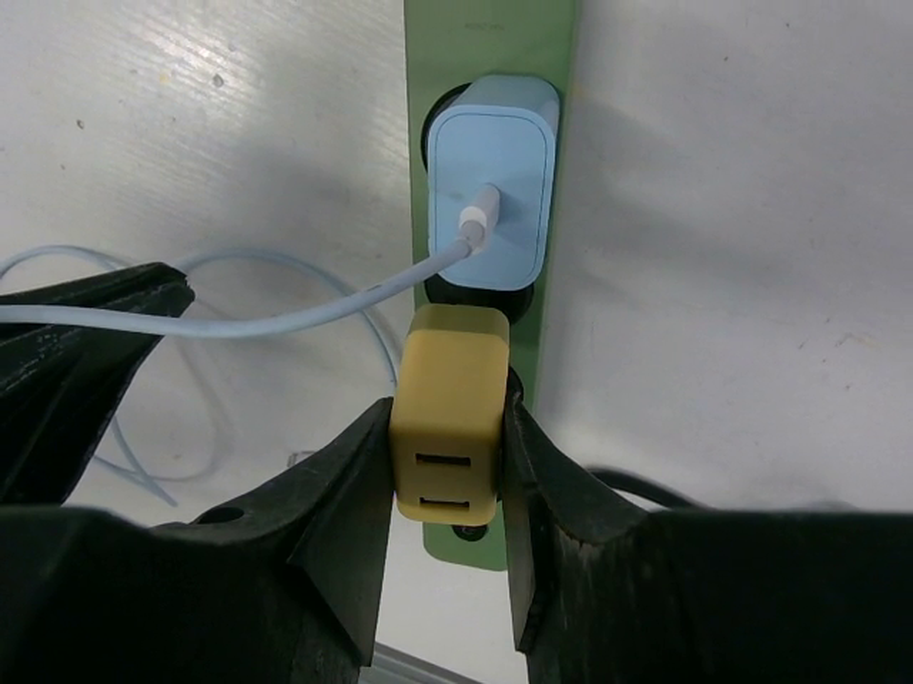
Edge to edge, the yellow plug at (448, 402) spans 0.024 m.
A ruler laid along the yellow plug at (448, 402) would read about 0.055 m.
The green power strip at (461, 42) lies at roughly 0.147 m from the camera.
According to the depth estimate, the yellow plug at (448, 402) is 0.128 m from the camera.
